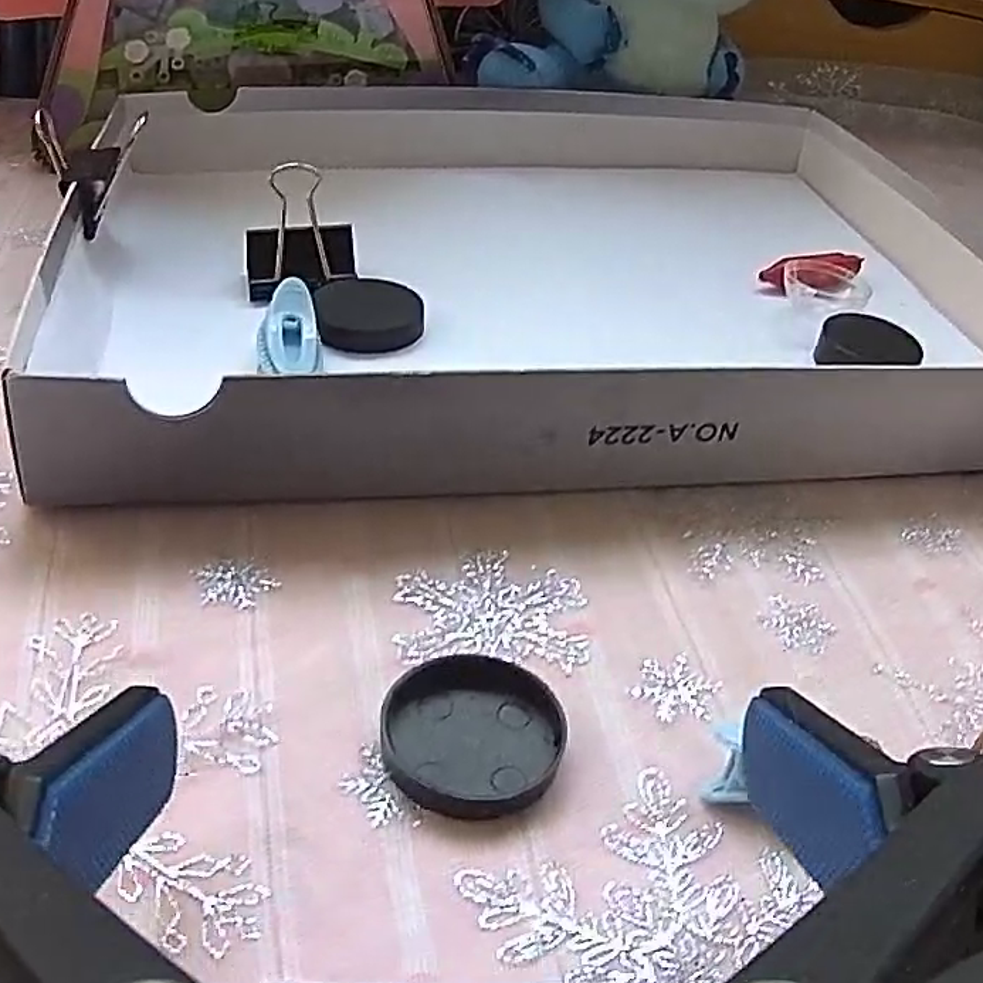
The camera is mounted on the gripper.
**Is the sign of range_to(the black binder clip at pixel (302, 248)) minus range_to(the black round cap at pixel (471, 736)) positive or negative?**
positive

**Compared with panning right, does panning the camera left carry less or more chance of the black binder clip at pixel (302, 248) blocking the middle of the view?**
more

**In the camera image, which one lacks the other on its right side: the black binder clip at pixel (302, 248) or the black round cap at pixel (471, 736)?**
the black round cap

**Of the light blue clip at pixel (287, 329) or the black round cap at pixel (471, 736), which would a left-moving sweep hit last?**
the light blue clip

